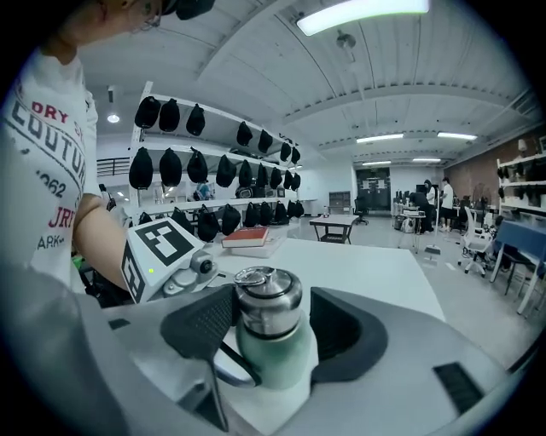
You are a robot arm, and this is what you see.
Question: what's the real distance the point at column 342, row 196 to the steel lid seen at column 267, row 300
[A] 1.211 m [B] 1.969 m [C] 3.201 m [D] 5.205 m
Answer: D

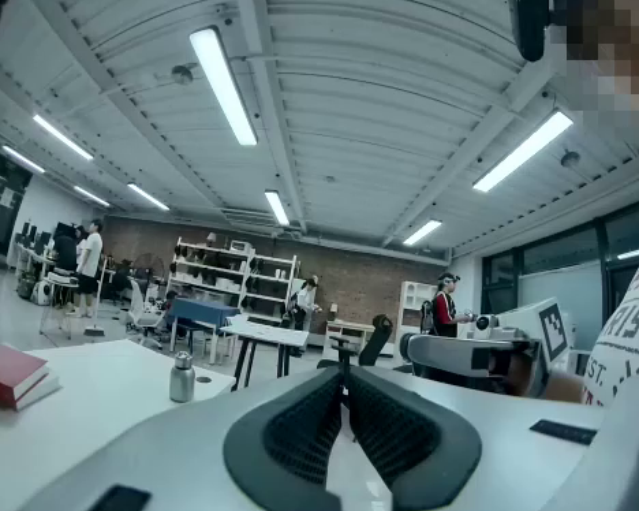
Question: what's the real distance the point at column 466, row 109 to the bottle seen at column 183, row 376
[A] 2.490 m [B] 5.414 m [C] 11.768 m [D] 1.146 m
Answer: A

